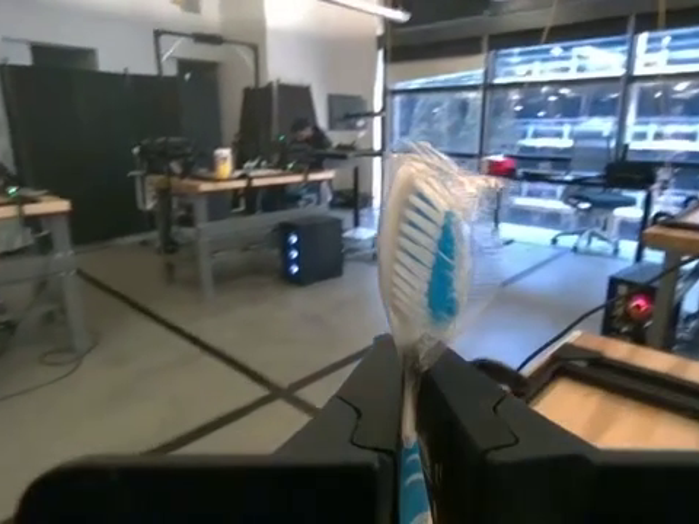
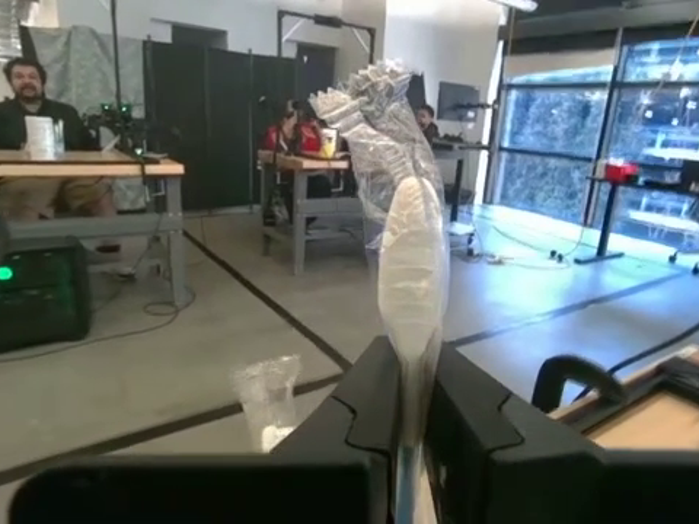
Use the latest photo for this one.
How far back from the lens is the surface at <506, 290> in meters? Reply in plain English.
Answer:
About 3.3 meters.
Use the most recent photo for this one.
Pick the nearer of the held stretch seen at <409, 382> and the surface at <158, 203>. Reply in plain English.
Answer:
It looks like the held stretch seen at <409, 382> is nearer.
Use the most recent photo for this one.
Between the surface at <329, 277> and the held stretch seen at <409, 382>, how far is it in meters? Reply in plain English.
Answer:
About 3.4 meters.
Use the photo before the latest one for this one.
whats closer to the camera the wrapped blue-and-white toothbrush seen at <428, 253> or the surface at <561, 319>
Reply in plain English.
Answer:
The wrapped blue-and-white toothbrush seen at <428, 253> is nearer.
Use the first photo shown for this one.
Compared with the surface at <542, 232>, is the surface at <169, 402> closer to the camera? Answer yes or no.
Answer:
Yes
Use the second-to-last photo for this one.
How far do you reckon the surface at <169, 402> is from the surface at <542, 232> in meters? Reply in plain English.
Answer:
Just about 3.7 meters.
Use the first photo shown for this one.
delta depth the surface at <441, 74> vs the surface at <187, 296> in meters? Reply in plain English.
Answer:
The surface at <441, 74> is 1.5 meters farther back.
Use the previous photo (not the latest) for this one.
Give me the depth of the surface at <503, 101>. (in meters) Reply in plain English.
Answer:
It's roughly 4.7 meters from the lens.
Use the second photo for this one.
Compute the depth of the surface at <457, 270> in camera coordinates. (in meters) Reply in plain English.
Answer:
Approximately 3.7 meters.
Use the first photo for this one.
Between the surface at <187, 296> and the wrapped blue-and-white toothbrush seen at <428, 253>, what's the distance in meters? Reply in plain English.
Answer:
The distance is about 3.7 meters.
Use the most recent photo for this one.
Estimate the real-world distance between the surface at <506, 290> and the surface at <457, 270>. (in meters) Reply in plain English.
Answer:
They're about 0.5 meters apart.
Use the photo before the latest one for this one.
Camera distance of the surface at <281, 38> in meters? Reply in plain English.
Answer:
Somewhere near 4.6 meters.
